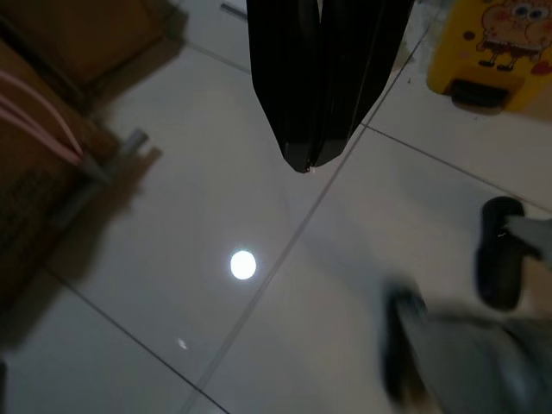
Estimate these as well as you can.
Tell me how far into the scene the spot at [291, 302] sits, measured from the camera. In cm, please. No need to be exact. Answer in JSON. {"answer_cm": 60}
The spot at [247, 314] vs the spot at [314, 127]: is the first one nearer the camera? Answer in JSON. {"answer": false}
How far does the spot at [385, 136] lie from the point of view of this shot, in cm? No need to be exact. Answer in JSON. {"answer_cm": 67}
Find the distance between the spot at [91, 113] and the camera. In cm, please. No need to be exact. Answer in JSON. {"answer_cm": 80}
Let me know the depth of the spot at [27, 173]. In cm, please. No need to be exact. Answer in JSON. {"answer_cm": 55}
Using depth, how far is the spot at [314, 127] from the spot at [291, 302], in cm? No need to be exact. Answer in JSON. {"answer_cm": 55}
